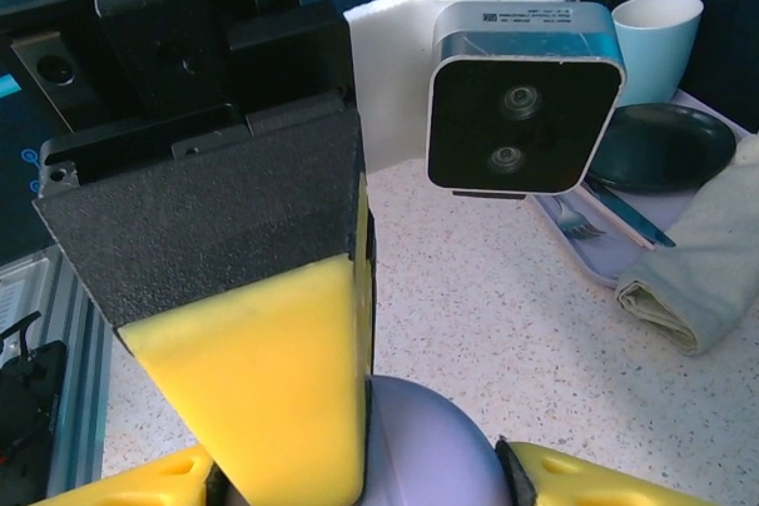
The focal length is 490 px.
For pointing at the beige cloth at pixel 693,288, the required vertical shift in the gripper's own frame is down.
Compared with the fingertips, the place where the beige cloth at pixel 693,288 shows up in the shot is higher.
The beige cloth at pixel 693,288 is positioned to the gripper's right.
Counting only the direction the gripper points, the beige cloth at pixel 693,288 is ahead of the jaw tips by 260 millimetres.
